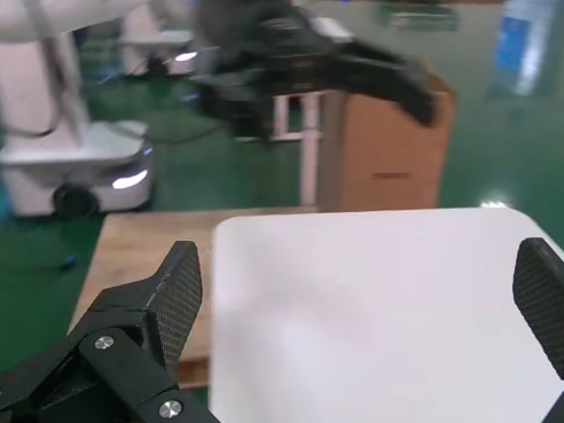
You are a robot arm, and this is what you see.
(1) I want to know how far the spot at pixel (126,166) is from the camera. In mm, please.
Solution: approximately 1807 mm
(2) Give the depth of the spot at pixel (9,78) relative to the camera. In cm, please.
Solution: approximately 159.3 cm
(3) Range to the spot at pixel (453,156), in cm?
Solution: approximately 244.9 cm
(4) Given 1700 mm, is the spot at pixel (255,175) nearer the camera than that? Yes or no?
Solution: no
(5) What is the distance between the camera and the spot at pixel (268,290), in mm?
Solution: approximately 690 mm
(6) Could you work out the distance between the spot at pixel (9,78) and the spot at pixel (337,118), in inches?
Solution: approximately 40.7 in
